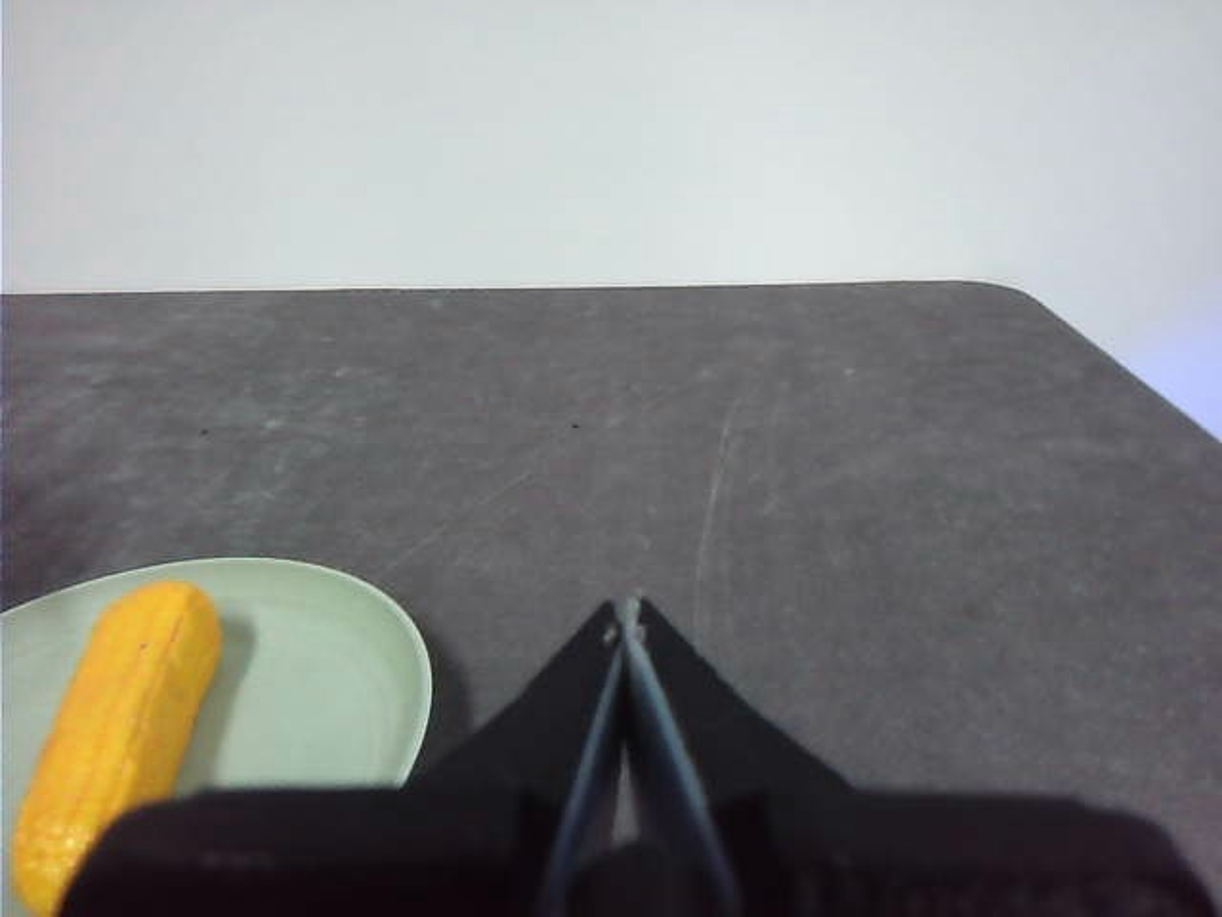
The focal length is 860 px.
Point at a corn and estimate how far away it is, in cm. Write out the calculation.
Location: (121, 734)
Endpoints: (52, 725), (175, 776)
Span in pixels = √((175 − 52)² + (776 − 725)²) = 133 px
Physical span ≈ 3.9 cm
Depth = focal length × physical span / span in pixels = 860 × 3.9 / 133 = 25.2 cm
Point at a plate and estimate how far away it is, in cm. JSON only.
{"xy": [354, 669], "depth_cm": 33.0}
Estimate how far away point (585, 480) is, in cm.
47.1
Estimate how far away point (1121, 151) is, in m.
0.708
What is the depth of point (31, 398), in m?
0.575
